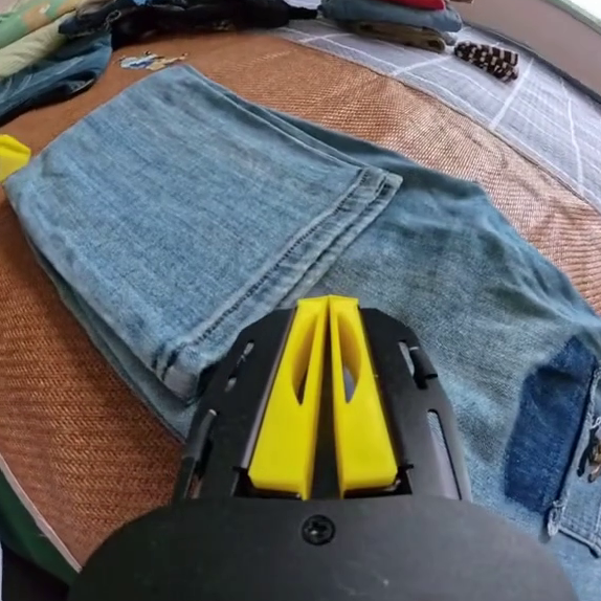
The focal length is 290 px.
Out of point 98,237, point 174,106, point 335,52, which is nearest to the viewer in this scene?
point 98,237

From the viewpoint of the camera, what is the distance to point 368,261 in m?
0.301

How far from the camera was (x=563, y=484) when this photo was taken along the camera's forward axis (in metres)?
0.183

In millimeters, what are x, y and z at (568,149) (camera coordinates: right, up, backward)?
(824, 500, -615)

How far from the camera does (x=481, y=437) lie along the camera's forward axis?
0.658 ft

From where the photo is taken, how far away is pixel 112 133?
356 millimetres

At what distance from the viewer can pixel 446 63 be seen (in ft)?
2.505

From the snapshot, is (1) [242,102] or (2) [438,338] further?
(1) [242,102]

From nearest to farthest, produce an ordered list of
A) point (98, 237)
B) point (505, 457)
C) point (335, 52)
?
point (505, 457) → point (98, 237) → point (335, 52)

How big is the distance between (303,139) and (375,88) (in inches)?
13.44

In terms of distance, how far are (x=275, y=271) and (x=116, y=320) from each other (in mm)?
146

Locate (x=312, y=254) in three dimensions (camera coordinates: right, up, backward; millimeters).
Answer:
(11, 44, -284)

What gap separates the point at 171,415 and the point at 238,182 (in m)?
0.258

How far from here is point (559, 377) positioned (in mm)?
223

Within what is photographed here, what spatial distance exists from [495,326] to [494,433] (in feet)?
0.350

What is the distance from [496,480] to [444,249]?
23.5cm

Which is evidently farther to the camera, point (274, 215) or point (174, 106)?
point (174, 106)

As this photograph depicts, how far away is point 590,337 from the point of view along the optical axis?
0.235m

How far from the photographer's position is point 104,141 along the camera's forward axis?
34.7 centimetres

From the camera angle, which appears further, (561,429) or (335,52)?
(335,52)

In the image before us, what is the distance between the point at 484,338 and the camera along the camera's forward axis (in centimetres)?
24.7

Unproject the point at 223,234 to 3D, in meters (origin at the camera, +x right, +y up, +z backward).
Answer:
(-0.078, 0.066, -0.290)

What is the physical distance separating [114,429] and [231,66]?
2.355 feet
